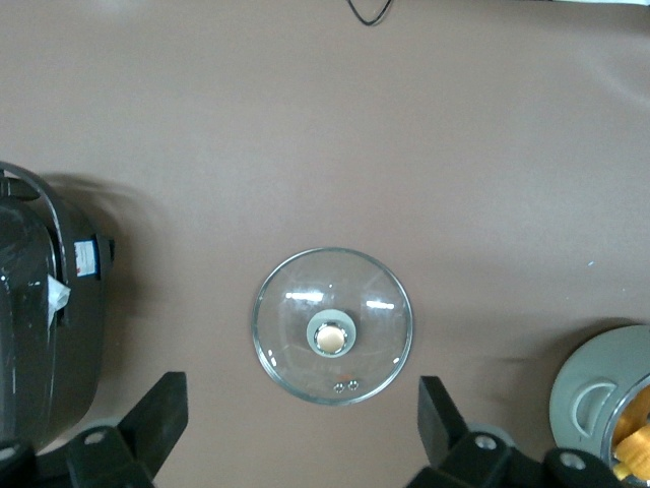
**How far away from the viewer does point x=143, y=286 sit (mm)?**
approximately 601 mm

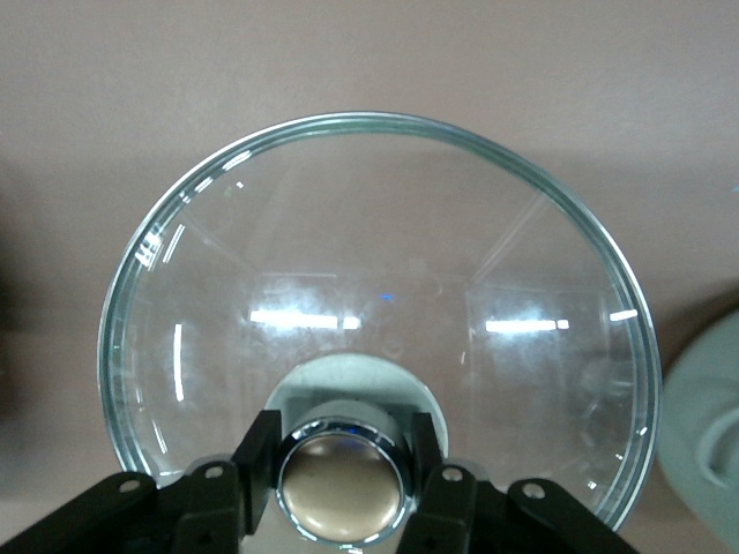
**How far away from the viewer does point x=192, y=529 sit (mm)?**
approximately 87 mm

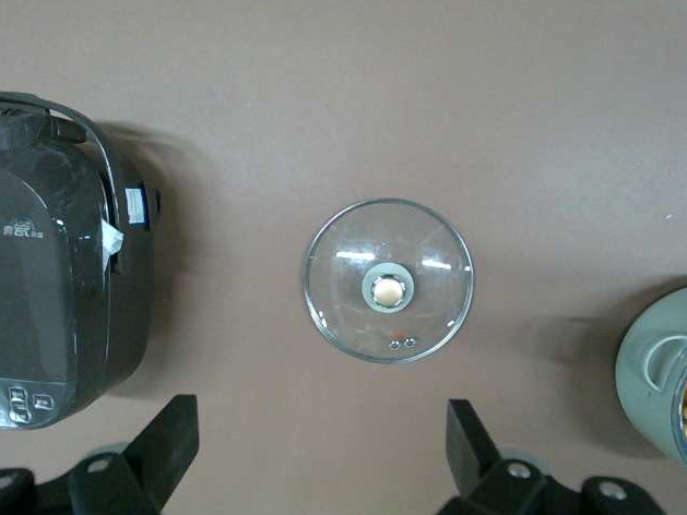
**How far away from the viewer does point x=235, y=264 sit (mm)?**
approximately 625 mm

